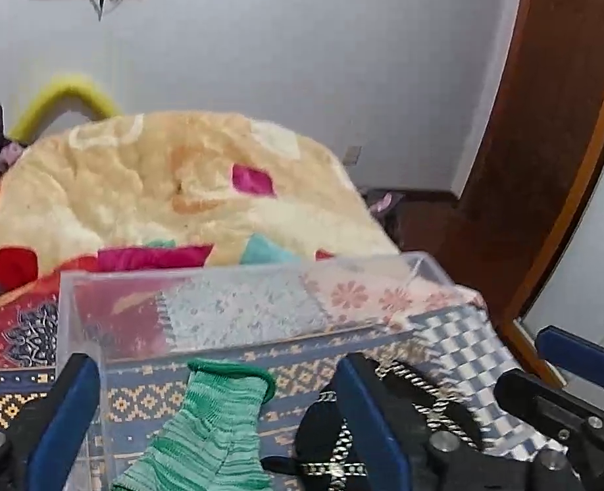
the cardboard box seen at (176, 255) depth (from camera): no cardboard box in this image
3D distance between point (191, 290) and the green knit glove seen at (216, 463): 4 inches
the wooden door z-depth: 70 inches
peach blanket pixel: (166, 186)
